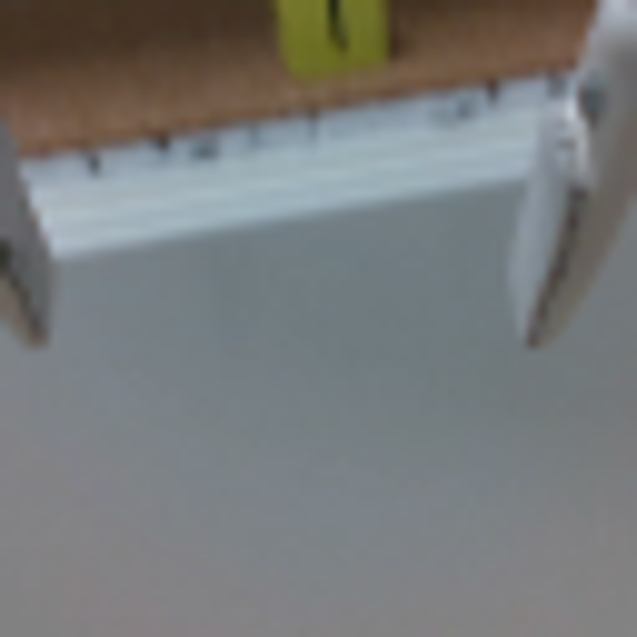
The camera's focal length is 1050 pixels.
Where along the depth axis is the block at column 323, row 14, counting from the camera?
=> About 0.343 m.
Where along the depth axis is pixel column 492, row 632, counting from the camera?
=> About 0.380 m.
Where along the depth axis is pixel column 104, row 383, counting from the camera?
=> About 0.315 m.
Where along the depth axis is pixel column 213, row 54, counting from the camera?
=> About 0.412 m.
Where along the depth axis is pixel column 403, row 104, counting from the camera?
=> About 0.326 m.
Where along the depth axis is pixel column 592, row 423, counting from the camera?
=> About 0.341 m.
